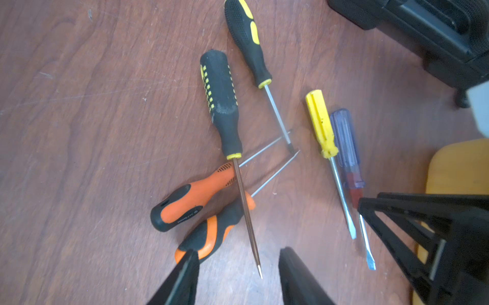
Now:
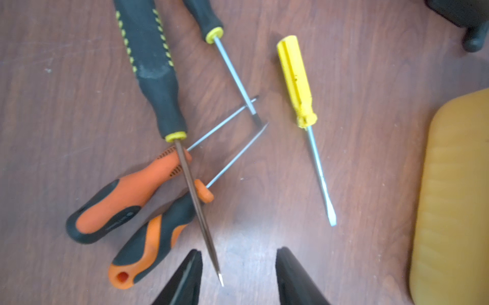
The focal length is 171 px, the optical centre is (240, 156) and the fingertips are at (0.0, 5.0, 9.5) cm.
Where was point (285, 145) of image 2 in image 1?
[311, 170]
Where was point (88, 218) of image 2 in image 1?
[169, 211]
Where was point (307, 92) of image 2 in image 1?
[330, 131]
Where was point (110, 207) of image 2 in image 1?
[185, 204]
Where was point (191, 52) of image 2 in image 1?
[245, 93]
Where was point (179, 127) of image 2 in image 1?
[238, 150]
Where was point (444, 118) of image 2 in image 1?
[441, 159]
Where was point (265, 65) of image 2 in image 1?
[298, 106]
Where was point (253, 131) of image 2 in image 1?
[287, 157]
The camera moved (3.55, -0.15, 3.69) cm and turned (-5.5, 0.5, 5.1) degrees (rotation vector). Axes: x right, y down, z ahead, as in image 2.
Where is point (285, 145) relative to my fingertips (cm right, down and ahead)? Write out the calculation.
Same point in image 1: (311, 170)
Lens distortion: small
Without the rotation = (311, 170) rotated by (5.5, -0.5, -5.1) degrees = (309, 147)
Shift in x = 309 − 285 = 24 px
Pixels from centre = 309 − 240 = 69 px
Depth = (focal length × move right − pixels from centre × move ahead) ÷ shift = (171 × 3.55 − 69 × 3.69) ÷ 24 = (607.05 − 254.61) ÷ 24 = 352.44 ÷ 24 = 14.7 cm
Right of the camera = (x − centre x) × depth ÷ focal length = (285 − 240) × 14.7 ÷ 171 = 3.9 cm
Down from the camera = (y − centre y) × depth ÷ focal length = (145 − 156) × 14.7 ÷ 171 = -0.9 cm
Offset = (right, down, depth) − fingertips = (3.9, -0.9, 14.7) − (0.0, 5.0, 9.5) = (3.9, -5.9, 5.2) cm
Between the fingers? no
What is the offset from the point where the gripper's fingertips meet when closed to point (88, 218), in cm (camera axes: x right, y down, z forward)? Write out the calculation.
Same point in image 1: (169, 211)
Lens distortion: small
Without the rotation = (169, 211) rotated by (5.5, -0.5, -5.1) degrees = (174, 199)
Shift in x = 174 − 88 = 86 px
Pixels from centre = 174 − 240 = -66 px
Depth = (focal length × move right − pixels from centre × move ahead) ÷ shift = (171 × 3.55 − (-66) × 3.69) ÷ 86 = (607.05 − (-243.54)) ÷ 86 = 850.59 ÷ 86 = 9.9 cm
Right of the camera ≈ -8.8 cm
Down from the camera ≈ 3.4 cm
Offset = (right, down, depth) − fingertips = (-8.8, 3.4, 9.9) − (0.0, 5.0, 9.5) = (-8.8, -1.6, 0.4) cm
Between the fingers? no
